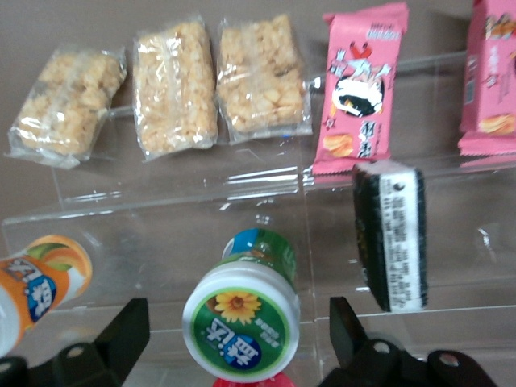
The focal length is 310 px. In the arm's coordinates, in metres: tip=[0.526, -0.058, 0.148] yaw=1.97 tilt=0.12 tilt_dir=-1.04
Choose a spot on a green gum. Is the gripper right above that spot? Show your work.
Green gum: at (242, 316)
Spot straight below the gripper: (242, 300)
Offset right in the image ≈ 0.003 m
Offset up in the image ≈ 0.001 m
Image right, in the arm's axes = (cos(yaw), sin(yaw)) = (cos(1.97), sin(1.97)) = (-0.389, 0.921)
Image up, in the arm's axes = (-sin(yaw), cos(yaw)) = (-0.921, -0.389)
Move = offset right * image right + offset up * image up = 0.003 * (-0.389, 0.921) + 0.001 * (-0.921, -0.389) = (-0.002, 0.002) m
New position = tip + move = (0.526, -0.058) + (-0.002, 0.002) = (0.524, -0.056) m
Distance to move = sqrt((-0.002)^2 + 0.002^2) = 0.003 m
Lined up (within 0.02 m)? 0.003 < 0.02, so yes
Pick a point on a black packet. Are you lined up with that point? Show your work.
Black packet: at (390, 234)
Spot straight below the gripper: (242, 300)
Offset right in the image ≈ 0.073 m
Offset up in the image ≈ 0.032 m
Image right, in the arm's axes = (cos(yaw), sin(yaw)) = (cos(1.97), sin(1.97)) = (-0.389, 0.921)
Image up, in the arm's axes = (-sin(yaw), cos(yaw)) = (-0.921, -0.389)
Move = offset right * image right + offset up * image up = 0.073 * (-0.389, 0.921) + 0.032 * (-0.921, -0.389) = (-0.058, 0.055) m
New position = tip + move = (0.526, -0.058) + (-0.058, 0.055) = (0.468, -0.003) m
Distance to move = sqrt((-0.058)^2 + 0.055^2) = 0.080 m
Lined up (within 0.02 m)? 0.080 >= 0.02, so no
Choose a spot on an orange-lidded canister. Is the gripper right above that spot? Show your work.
Orange-lidded canister: at (36, 282)
Spot straight below the gripper: (242, 300)
Offset right in the image ≈ -0.129 m
Offset up in the image ≈ -0.001 m
Image right, in the arm's axes = (cos(yaw), sin(yaw)) = (cos(1.97), sin(1.97)) = (-0.389, 0.921)
Image up, in the arm's axes = (-sin(yaw), cos(yaw)) = (-0.921, -0.389)
Move = offset right * image right + offset up * image up = -0.129 * (-0.389, 0.921) + (-0.001) * (-0.921, -0.389) = (0.051, -0.118) m
New position = tip + move = (0.526, -0.058) + (0.051, -0.118) = (0.577, -0.176) m
Distance to move = sqrt(0.051^2 + (-0.118)^2) = 0.129 m
Lined up (within 0.02 m)? 0.129 >= 0.02, so no
